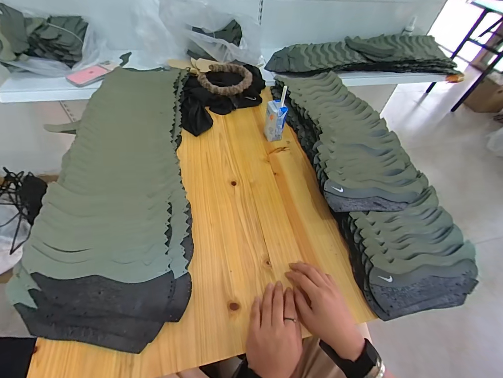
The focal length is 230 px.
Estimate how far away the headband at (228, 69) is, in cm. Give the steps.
Opposite edges: (197, 79), (252, 80)
Real size ~ 17.8 cm
Size in pixels = sqrt((252 - 197)**2 + (80 - 79)**2) = 55 px
Distance from the camera = focal length * real size / size in pixels = 230 * 17.8 / 55 = 74.4 cm
